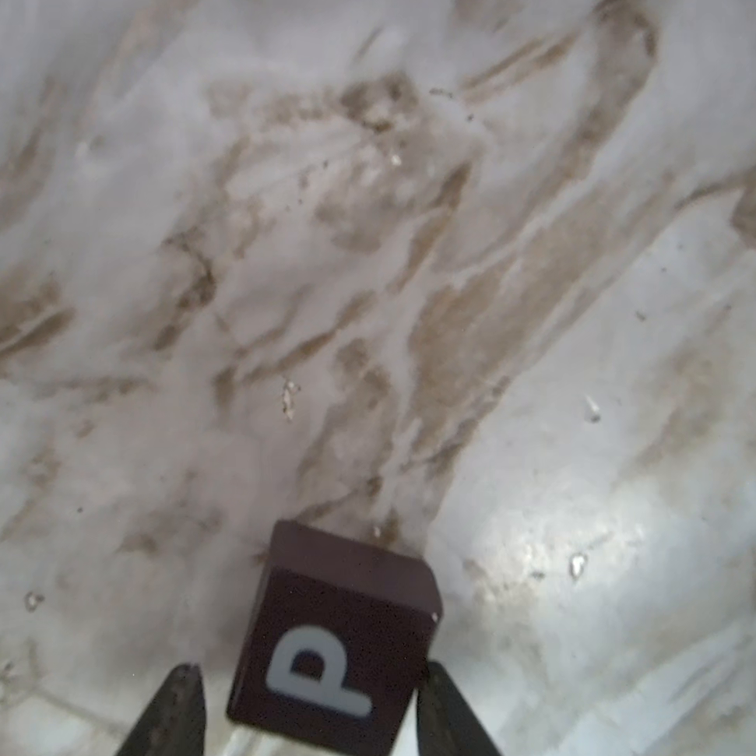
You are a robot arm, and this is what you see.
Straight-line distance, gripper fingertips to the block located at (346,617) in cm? The fingertips are 2.2 cm from the block located at (346,617).
